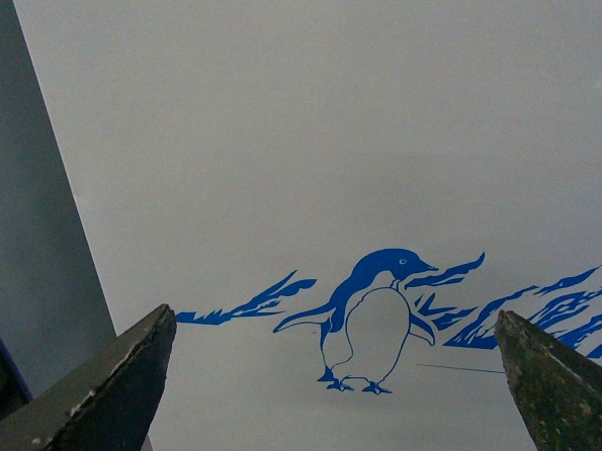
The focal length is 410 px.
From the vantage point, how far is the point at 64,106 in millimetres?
214

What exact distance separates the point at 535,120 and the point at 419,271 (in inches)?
3.92

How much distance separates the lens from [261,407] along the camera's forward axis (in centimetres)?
31.6

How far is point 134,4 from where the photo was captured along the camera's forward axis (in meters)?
0.188

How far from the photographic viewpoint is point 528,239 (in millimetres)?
224

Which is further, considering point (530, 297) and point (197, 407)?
point (197, 407)

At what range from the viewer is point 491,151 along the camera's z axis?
20.4 cm

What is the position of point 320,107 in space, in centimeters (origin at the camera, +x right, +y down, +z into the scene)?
(0.9, -5.8, 20.1)

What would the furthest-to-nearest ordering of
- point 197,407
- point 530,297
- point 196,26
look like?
point 197,407 → point 530,297 → point 196,26

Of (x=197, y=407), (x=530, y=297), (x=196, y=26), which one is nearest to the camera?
(x=196, y=26)

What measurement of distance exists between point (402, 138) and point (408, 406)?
0.676ft

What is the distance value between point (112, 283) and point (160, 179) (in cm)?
8.8

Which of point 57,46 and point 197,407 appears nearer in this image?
point 57,46

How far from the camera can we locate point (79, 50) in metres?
0.200

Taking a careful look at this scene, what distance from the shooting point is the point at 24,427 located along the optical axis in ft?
0.196

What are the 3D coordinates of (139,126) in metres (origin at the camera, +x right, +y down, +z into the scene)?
(-0.086, -0.052, 0.214)

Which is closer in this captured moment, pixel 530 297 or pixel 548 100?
pixel 548 100

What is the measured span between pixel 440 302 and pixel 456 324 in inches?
0.86

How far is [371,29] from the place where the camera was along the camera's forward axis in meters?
0.183

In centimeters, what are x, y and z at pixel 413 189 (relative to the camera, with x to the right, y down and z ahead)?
(6.0, -1.9, 21.6)

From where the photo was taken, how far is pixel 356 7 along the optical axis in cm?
18.0

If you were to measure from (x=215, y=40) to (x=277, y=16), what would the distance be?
1.24 inches

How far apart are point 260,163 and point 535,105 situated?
0.137m
